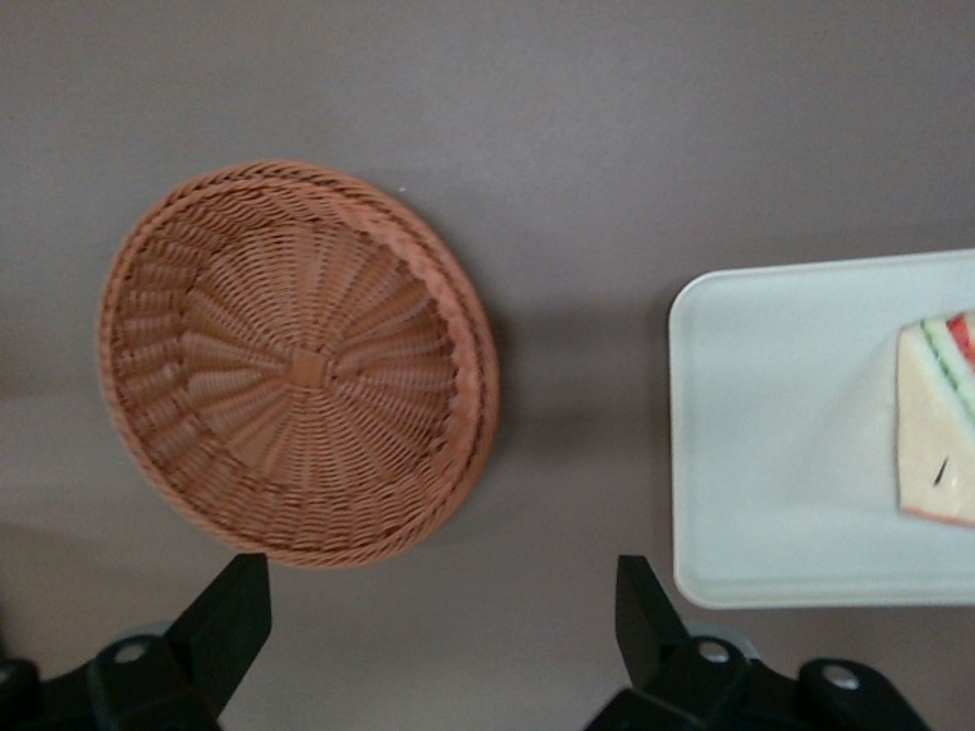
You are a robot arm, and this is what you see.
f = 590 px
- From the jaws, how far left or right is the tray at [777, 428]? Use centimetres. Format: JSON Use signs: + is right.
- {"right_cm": 22.5}
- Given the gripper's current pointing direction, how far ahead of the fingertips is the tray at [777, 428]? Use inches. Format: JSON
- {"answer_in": 10.6}
